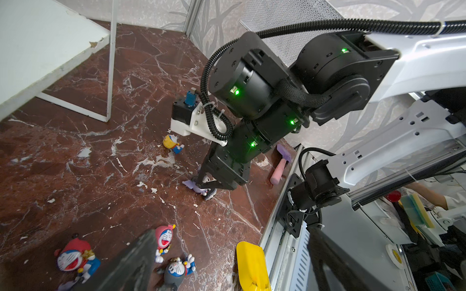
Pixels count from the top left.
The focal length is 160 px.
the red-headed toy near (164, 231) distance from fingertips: 0.19m
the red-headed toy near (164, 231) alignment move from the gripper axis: 0.10m to the left, then 0.13m down
